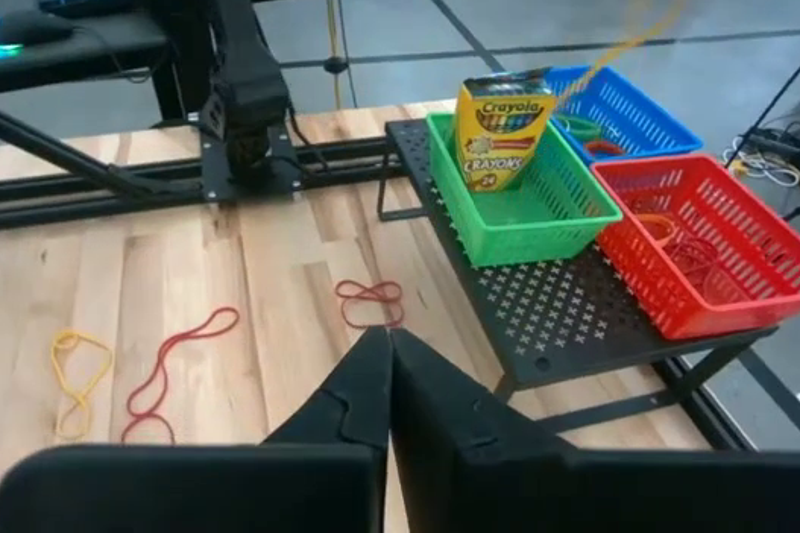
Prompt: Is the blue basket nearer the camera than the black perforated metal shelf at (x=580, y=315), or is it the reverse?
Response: The black perforated metal shelf is closer.

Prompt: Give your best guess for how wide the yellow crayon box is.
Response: Just about 75 mm.

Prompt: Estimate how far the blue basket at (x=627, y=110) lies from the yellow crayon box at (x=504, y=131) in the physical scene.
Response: About 173 mm.

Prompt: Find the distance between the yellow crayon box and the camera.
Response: Somewhere near 406 mm.

